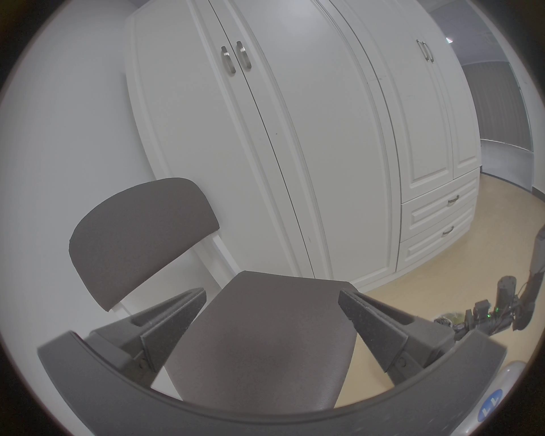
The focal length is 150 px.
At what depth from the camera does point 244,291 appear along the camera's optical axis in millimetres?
374

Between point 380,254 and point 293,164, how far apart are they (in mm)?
511

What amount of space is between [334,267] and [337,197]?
0.287 metres

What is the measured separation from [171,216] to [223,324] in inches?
11.42

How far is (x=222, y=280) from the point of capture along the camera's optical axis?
57.3 cm

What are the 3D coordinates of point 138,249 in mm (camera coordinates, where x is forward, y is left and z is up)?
(246, 290, -66)

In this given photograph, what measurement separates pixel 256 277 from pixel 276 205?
22.4 centimetres

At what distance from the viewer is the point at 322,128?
35.8 cm

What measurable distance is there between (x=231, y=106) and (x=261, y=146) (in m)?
0.142

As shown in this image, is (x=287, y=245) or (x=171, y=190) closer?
(x=171, y=190)

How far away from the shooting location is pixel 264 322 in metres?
0.268

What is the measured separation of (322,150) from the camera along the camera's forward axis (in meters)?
0.382

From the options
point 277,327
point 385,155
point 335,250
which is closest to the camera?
point 277,327

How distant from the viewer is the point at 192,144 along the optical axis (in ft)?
1.220

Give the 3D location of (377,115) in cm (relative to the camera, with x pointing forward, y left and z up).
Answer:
(33.2, -32.1, 31.5)

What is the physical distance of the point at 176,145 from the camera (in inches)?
14.58

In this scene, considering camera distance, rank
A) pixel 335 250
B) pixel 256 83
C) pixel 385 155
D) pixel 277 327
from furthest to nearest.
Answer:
pixel 335 250 > pixel 385 155 > pixel 256 83 > pixel 277 327

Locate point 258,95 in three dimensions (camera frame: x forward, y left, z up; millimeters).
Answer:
(325, 37, 332)

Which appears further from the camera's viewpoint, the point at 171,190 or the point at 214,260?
the point at 214,260

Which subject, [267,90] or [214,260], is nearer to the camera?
[267,90]

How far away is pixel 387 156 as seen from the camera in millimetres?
378

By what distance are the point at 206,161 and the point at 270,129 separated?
20.3 centimetres

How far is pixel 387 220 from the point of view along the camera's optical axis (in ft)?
1.520
